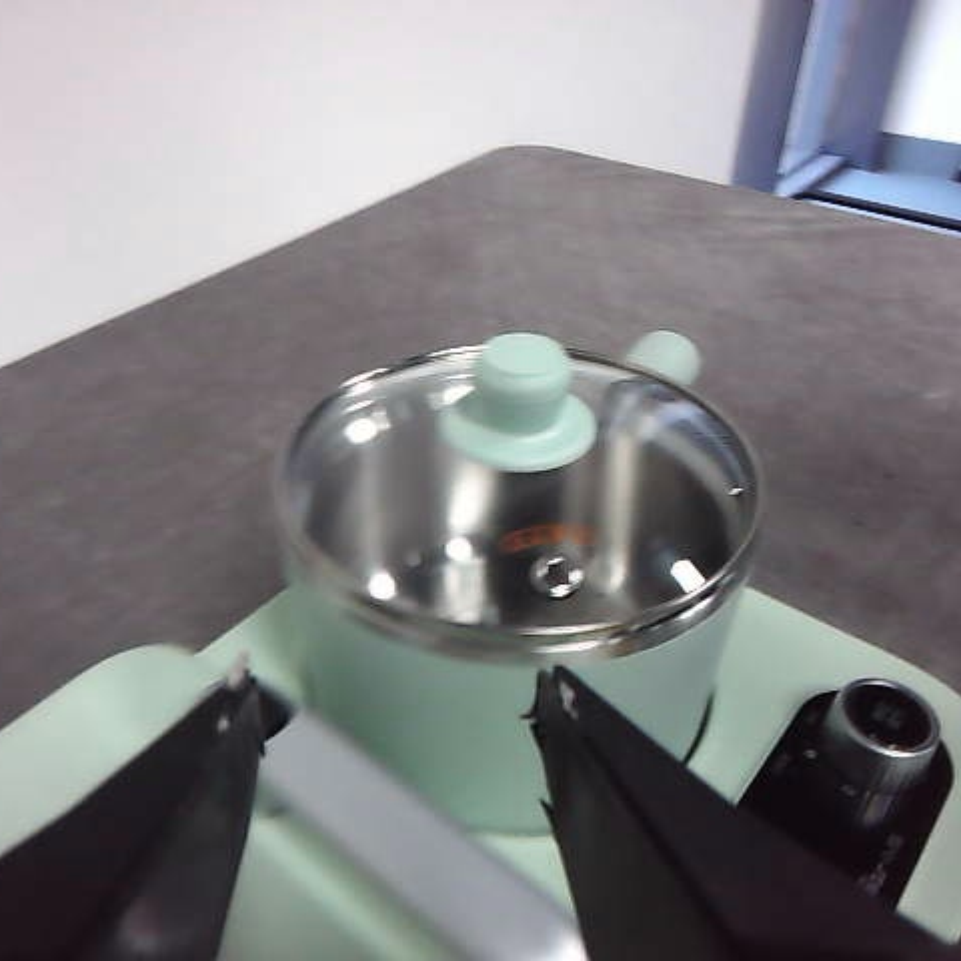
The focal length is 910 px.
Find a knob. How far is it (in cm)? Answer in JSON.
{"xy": [877, 739], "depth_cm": 30.8}
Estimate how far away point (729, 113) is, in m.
1.41
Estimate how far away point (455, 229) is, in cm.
83.6
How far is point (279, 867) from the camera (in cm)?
25.5
